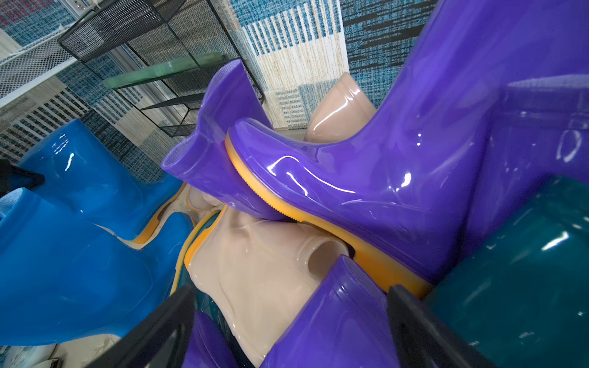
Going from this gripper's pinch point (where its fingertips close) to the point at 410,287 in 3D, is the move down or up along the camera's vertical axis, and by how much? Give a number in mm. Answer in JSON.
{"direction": "down", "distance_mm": 31}

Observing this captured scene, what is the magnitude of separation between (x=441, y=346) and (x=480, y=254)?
101 millimetres

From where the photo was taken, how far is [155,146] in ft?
2.415

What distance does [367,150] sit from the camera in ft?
0.555

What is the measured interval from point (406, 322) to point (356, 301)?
8.1 centimetres

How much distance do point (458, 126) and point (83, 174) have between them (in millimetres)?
560

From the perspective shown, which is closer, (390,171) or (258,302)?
(390,171)

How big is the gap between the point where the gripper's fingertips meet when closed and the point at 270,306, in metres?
0.164

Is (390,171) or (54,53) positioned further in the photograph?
(54,53)

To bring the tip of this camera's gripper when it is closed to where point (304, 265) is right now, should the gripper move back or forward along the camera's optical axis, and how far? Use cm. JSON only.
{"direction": "forward", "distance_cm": 8.6}

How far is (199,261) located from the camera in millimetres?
326

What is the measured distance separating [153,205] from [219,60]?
35.9 cm

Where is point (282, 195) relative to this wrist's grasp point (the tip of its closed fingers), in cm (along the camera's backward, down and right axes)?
(-9.3, -3.9, -0.8)

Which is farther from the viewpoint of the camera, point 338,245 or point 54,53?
point 54,53

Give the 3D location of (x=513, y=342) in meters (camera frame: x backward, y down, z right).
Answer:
(-0.113, 0.082, 0.122)

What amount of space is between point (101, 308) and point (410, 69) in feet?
1.651

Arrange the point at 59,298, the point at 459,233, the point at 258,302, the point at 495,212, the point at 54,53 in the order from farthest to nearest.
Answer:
1. the point at 54,53
2. the point at 59,298
3. the point at 258,302
4. the point at 459,233
5. the point at 495,212

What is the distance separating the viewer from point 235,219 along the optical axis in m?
0.350

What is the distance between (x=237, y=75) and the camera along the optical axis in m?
0.255

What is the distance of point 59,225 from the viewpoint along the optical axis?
298mm

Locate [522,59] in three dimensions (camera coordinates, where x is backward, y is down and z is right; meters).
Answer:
(-0.139, -0.077, 0.156)

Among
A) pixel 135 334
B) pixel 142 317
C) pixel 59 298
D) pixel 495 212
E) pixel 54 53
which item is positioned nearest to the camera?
pixel 135 334

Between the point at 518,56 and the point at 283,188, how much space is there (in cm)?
18.8

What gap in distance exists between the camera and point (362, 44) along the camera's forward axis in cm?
40.4

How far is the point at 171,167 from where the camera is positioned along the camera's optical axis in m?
0.172

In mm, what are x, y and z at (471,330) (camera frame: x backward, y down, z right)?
(-127, 85, 111)

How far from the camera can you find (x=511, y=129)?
0.120 metres
